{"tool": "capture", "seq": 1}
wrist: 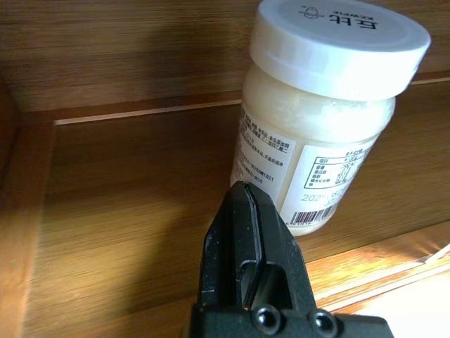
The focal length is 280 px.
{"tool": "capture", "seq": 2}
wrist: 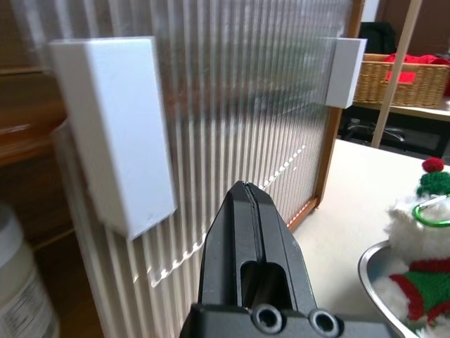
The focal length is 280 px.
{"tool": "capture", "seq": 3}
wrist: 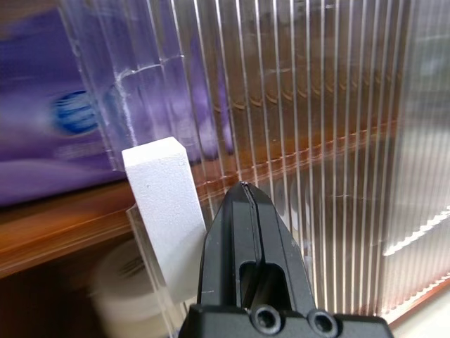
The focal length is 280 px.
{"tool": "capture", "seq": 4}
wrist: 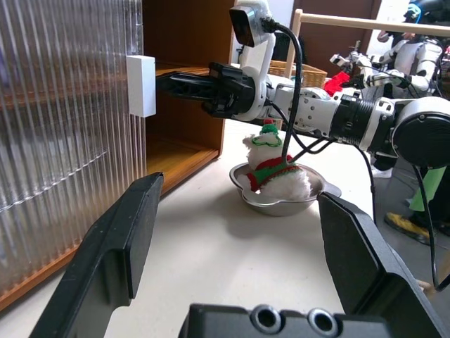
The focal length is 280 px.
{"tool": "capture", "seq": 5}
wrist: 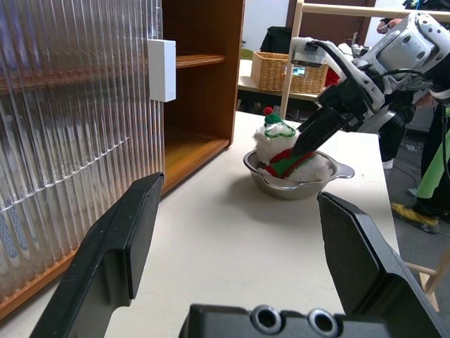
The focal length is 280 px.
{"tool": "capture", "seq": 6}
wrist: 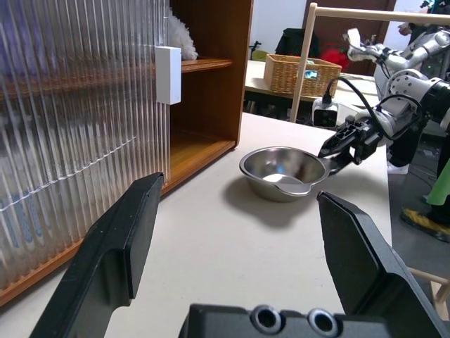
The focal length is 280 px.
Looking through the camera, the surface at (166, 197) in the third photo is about 84 mm away.
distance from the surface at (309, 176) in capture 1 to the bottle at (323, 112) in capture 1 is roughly 28 mm
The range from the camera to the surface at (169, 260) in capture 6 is 271 mm.
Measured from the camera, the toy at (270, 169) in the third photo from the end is 368 mm away.
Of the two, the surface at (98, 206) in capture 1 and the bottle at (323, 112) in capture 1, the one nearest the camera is the bottle at (323, 112) in capture 1.
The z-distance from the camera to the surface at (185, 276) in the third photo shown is 97 mm.
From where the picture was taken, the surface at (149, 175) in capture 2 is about 89 mm away.
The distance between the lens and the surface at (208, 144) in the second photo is 140 mm.
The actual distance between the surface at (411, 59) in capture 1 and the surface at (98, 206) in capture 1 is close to 151 mm.
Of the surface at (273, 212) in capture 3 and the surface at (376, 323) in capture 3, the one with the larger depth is the surface at (273, 212) in capture 3.
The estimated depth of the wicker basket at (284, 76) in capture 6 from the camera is 1062 mm.
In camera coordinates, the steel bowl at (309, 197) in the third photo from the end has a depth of 360 mm.
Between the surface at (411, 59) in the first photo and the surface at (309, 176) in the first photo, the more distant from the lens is the surface at (309, 176) in the first photo.
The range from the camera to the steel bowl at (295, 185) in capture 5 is 348 mm.
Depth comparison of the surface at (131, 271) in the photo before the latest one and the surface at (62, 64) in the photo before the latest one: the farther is the surface at (62, 64) in the photo before the latest one.
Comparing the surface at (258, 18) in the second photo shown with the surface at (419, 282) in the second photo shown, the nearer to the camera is the surface at (258, 18) in the second photo shown.
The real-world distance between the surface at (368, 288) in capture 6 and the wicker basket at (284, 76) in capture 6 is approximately 1081 mm.
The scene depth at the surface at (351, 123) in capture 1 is 91 mm.
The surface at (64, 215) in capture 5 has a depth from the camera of 213 mm.
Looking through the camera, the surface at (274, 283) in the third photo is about 70 mm away.
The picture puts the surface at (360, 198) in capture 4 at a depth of 421 mm.
